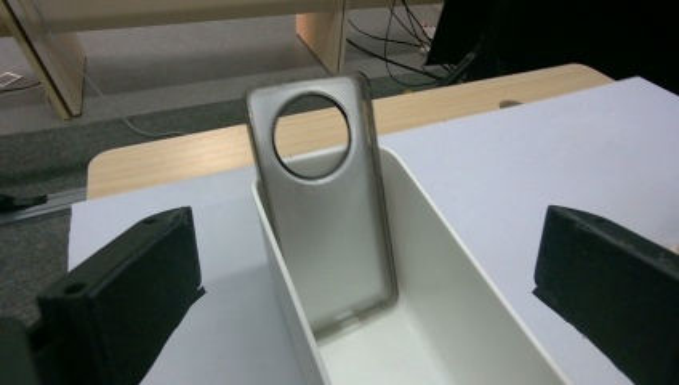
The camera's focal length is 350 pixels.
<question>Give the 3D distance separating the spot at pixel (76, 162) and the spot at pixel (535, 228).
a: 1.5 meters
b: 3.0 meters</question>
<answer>a</answer>
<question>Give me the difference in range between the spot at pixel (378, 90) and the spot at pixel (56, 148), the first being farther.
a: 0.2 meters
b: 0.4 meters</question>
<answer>b</answer>
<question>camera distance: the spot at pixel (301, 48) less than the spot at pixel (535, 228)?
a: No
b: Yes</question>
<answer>a</answer>
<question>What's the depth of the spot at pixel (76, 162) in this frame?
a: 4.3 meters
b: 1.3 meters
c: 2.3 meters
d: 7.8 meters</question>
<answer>b</answer>
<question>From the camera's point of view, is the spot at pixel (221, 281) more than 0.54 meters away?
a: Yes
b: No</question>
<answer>b</answer>
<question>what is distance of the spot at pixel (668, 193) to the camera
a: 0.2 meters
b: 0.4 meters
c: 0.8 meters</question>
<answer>b</answer>
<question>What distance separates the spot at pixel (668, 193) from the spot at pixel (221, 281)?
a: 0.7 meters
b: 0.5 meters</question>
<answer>b</answer>
